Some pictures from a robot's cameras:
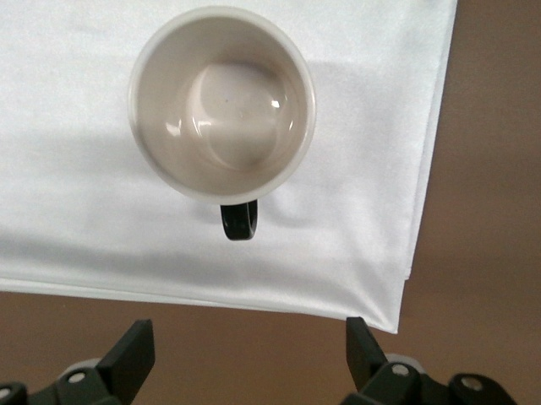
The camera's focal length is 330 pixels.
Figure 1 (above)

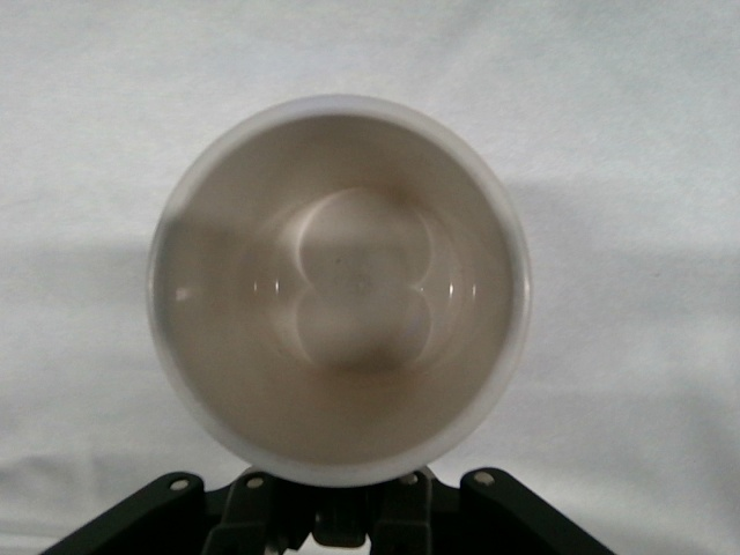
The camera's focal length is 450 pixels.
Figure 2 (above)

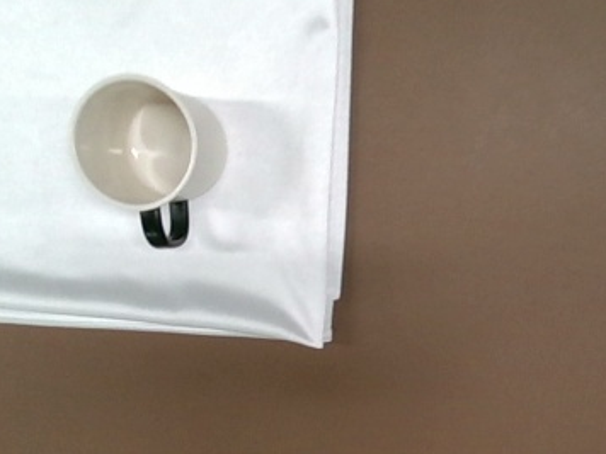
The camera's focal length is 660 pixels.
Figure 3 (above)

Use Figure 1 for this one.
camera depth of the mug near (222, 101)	23.6cm.
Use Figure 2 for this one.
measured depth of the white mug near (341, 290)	18.5cm.
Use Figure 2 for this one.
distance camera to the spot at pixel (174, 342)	12.7cm.
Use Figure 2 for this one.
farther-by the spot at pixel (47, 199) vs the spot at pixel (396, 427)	6.1cm.
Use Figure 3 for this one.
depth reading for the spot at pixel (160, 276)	57.8cm.
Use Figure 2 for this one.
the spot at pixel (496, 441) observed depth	19.5cm.
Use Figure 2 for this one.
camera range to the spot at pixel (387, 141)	15.7cm.
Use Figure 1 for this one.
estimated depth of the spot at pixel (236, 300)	26.6cm.
